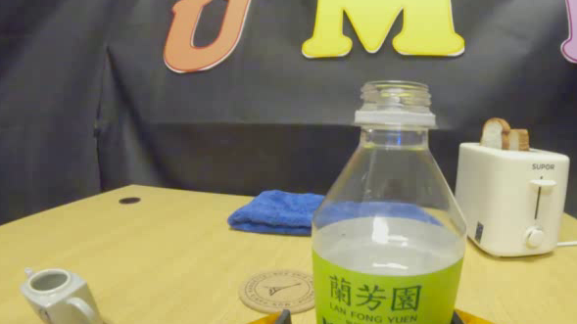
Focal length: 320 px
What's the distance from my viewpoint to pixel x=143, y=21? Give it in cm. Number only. 90.5
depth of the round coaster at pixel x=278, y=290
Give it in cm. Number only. 31.7
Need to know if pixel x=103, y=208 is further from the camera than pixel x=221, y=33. no
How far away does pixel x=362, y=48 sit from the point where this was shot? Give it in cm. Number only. 63.7
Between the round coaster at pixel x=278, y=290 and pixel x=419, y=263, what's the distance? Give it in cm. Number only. 25.6
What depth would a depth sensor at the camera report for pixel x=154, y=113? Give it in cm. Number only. 86.9
